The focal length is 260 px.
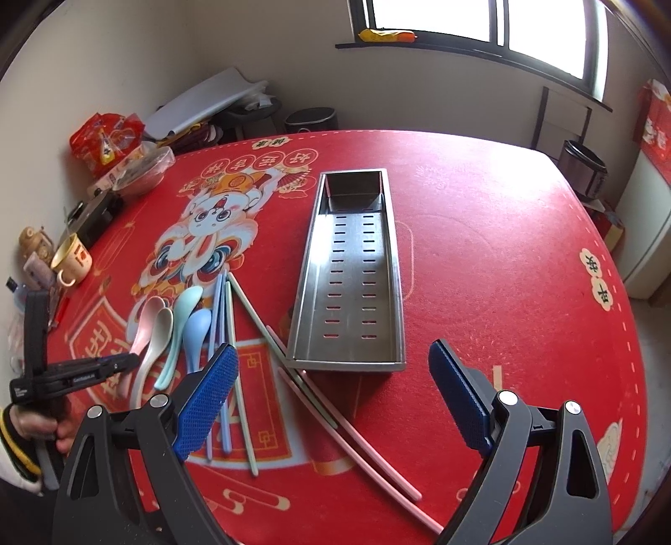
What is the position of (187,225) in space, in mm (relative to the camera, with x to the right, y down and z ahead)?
(-259, -96, 411)

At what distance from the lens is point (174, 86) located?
829mm

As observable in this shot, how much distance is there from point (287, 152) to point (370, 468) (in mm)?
563

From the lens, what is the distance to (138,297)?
32.6 cm

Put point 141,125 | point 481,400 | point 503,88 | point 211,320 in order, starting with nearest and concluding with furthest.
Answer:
point 481,400 < point 211,320 < point 141,125 < point 503,88

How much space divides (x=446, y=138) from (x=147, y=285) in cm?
65.6

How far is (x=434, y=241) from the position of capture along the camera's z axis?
0.309m

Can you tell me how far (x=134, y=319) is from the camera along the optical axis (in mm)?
300

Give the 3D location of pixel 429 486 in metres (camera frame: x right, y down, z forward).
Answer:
(0.083, 0.175, 0.154)

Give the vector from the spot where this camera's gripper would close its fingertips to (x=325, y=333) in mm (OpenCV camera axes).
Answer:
(-6, 19, 126)

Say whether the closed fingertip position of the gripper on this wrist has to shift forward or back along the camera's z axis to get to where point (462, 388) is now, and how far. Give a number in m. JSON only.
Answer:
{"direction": "back", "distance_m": 0.049}

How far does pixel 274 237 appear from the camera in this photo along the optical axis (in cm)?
35.1

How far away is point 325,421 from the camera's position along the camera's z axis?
20.3cm

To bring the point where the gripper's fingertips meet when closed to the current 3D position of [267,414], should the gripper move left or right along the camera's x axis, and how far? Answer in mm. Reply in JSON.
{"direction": "left", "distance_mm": 60}

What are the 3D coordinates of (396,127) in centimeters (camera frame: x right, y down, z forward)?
(32.8, -76.1, 112.0)

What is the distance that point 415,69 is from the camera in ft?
2.769

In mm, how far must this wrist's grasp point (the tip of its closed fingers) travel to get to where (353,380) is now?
112

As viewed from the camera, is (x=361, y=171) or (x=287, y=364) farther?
(x=361, y=171)

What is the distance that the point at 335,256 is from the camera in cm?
31.5

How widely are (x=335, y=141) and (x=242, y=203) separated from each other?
0.835 feet

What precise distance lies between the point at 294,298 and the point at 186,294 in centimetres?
14.2

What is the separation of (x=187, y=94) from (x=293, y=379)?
4.116 ft

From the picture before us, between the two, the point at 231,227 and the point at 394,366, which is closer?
the point at 394,366

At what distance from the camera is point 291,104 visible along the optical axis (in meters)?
1.101

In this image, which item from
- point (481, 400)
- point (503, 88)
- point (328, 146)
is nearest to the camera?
point (481, 400)

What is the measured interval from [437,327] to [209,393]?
0.719ft
